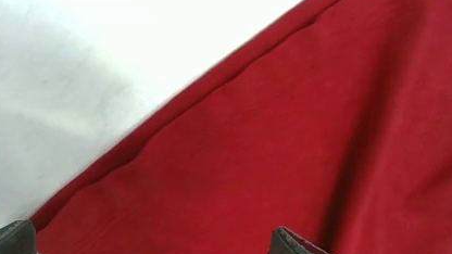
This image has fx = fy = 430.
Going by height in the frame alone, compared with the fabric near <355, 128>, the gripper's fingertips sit lower.
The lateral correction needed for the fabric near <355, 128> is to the right.
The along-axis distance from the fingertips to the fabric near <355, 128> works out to 83 mm.
